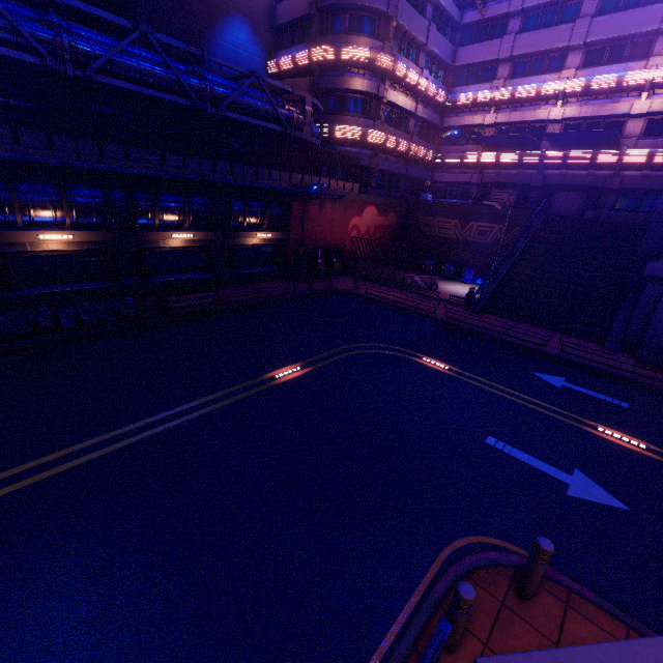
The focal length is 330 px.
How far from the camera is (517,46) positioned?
2641 cm

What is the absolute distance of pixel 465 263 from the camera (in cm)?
2839

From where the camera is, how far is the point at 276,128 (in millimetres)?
17578

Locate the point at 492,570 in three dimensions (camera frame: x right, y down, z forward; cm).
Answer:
(257, 380, 528)

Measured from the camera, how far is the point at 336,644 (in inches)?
172

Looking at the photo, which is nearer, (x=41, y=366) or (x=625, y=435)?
(x=625, y=435)

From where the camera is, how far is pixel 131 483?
6422 millimetres

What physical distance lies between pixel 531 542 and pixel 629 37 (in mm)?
33429

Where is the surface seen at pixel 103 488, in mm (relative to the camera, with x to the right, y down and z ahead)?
(-4312, 2963, 6258)

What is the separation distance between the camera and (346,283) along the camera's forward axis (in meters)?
23.1

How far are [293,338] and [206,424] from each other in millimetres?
6085

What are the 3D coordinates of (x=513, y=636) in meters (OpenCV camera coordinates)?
(2.45, 4.11, 4.47)

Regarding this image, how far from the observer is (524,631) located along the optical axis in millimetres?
4535

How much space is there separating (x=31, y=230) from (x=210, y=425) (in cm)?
1178

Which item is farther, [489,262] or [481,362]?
[489,262]

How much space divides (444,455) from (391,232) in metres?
25.7

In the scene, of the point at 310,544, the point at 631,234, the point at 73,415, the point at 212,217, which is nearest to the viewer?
the point at 310,544

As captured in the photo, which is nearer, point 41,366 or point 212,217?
point 41,366

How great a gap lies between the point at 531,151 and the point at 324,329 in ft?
82.0

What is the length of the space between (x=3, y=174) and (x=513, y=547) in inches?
732

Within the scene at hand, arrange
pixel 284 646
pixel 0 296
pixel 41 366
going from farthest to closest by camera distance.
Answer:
pixel 0 296 → pixel 41 366 → pixel 284 646

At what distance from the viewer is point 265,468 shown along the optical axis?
707 centimetres

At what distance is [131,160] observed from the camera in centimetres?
1451
